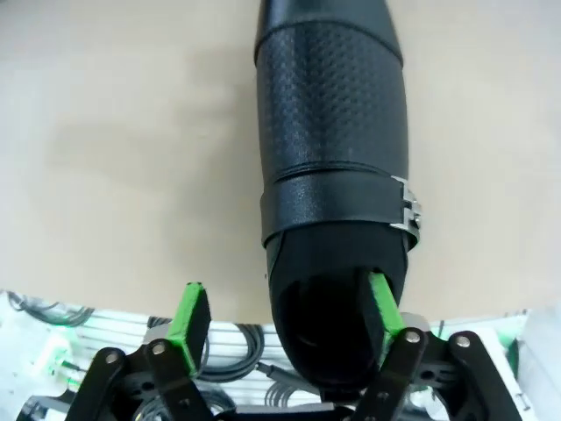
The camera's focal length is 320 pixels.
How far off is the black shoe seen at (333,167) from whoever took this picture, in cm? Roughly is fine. 13 cm.
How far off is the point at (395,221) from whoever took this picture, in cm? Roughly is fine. 13 cm.
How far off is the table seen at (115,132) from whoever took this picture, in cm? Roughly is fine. 19 cm.
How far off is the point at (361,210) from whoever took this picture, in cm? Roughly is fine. 13 cm.
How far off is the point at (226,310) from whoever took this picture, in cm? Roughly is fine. 26 cm.
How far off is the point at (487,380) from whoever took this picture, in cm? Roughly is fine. 7 cm.
